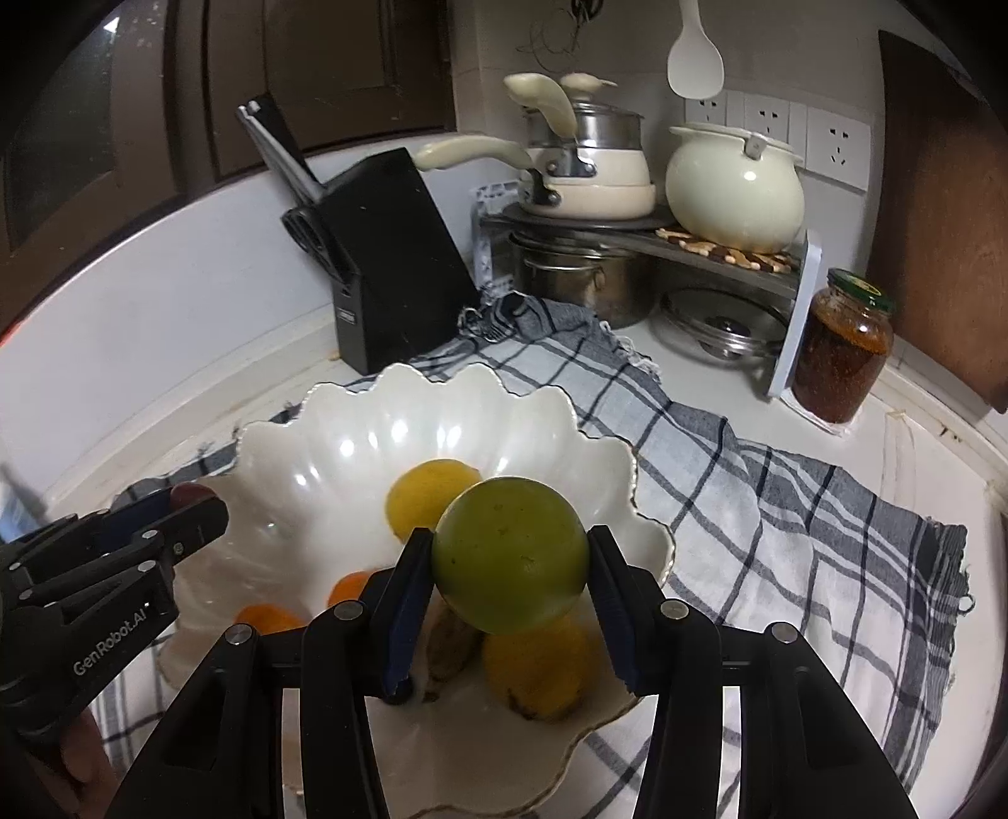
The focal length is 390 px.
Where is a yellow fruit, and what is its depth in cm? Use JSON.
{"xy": [418, 499], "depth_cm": 20.5}
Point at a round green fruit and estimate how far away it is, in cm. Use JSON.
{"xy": [509, 558], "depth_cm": 9.3}
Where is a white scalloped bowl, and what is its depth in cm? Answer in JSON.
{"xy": [306, 487], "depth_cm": 25.7}
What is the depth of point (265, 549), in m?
0.221
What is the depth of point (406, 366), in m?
0.282
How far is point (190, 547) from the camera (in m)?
0.110
